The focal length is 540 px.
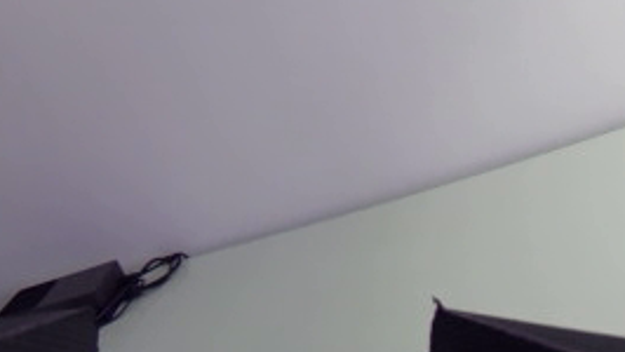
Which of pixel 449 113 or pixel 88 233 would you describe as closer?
pixel 449 113

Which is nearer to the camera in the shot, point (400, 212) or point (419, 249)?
point (419, 249)

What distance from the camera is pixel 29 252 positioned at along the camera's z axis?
0.943m

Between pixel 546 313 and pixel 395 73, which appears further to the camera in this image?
pixel 395 73

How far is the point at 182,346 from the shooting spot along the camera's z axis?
25.45 inches

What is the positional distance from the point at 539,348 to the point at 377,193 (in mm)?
783

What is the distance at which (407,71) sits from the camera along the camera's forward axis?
30.65 inches

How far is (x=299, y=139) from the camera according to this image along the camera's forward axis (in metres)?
0.830

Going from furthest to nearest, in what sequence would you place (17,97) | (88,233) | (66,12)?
(88,233)
(17,97)
(66,12)

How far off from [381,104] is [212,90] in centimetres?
26.1

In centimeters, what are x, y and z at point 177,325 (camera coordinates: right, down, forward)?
(-18.6, 20.9, 70.8)

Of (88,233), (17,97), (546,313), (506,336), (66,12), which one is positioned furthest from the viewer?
(88,233)

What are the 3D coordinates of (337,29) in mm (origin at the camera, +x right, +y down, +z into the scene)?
(38, -215, 764)

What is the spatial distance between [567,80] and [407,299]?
0.445 metres

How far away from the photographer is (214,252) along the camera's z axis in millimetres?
901

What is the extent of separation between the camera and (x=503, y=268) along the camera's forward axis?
56.5cm

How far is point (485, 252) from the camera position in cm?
60.9

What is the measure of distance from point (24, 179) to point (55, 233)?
0.390ft

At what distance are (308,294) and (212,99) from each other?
1.125 feet

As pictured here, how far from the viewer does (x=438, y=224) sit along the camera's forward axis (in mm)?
717

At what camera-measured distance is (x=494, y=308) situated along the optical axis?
50.9 cm

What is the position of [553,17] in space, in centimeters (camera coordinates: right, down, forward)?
(36.9, -23.8, 72.8)

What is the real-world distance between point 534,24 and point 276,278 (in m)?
0.536
